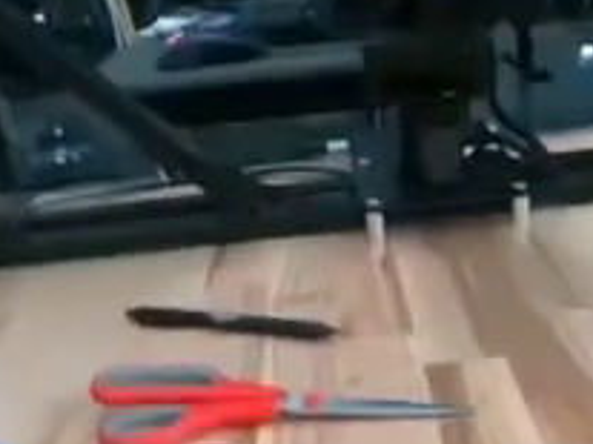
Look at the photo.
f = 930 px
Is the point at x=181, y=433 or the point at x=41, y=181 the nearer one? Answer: The point at x=181, y=433, it seems.
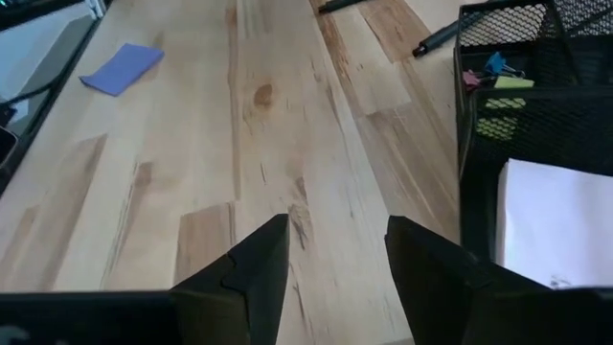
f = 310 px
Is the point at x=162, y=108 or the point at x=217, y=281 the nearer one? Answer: The point at x=217, y=281, it seems.
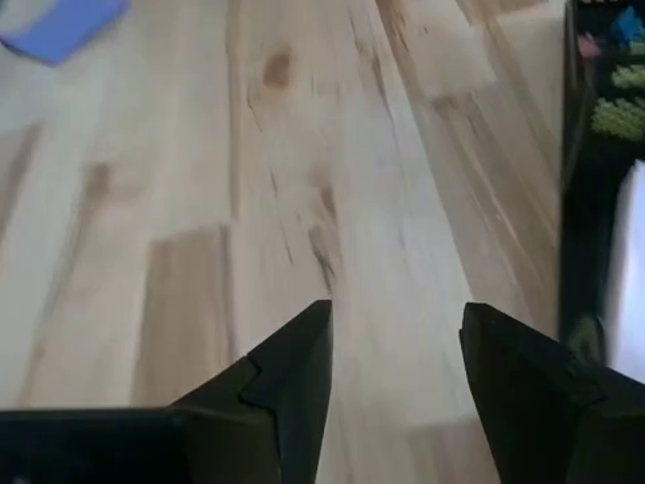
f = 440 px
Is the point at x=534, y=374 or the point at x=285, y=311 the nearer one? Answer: The point at x=534, y=374, it seems.
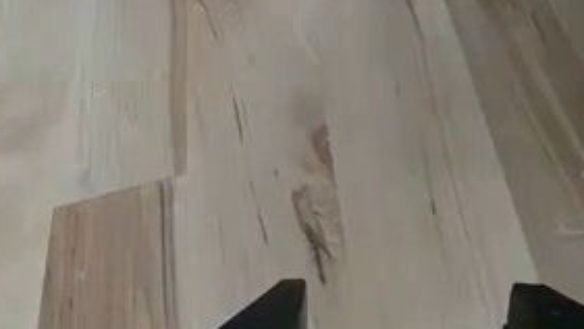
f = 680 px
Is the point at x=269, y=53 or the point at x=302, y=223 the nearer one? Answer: The point at x=302, y=223, it seems.
